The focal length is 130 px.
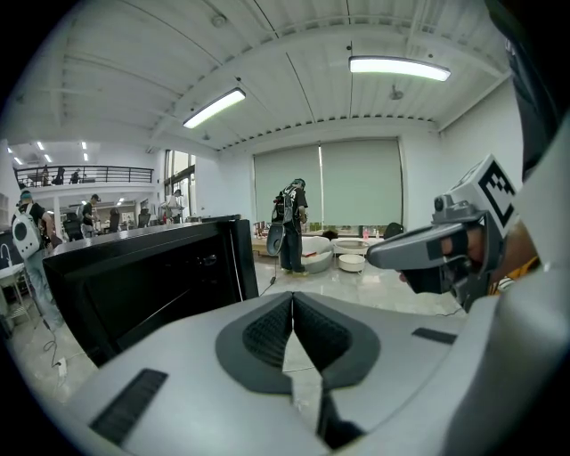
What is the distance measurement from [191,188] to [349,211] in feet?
16.234

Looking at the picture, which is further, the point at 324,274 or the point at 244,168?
the point at 244,168

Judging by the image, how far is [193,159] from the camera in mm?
3829

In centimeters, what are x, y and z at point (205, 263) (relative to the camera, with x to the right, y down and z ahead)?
(-22.7, 10.0, 33.3)

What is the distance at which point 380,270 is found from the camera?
203.4 centimetres

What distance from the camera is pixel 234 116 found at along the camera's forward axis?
6.667ft

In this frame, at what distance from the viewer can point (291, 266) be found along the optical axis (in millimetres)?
2136

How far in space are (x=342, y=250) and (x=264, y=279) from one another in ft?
4.828

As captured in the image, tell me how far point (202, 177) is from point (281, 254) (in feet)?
12.000

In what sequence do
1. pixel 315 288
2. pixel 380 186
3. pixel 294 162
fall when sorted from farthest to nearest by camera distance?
pixel 294 162 > pixel 380 186 > pixel 315 288

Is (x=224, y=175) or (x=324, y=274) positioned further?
(x=224, y=175)

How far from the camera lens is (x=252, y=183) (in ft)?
11.061

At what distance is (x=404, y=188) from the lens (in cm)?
223.1

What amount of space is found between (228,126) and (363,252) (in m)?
3.772

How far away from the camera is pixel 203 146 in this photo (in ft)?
9.659

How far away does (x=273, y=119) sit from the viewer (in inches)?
90.80

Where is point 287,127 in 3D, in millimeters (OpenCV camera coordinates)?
(-1, -2260, 2647)
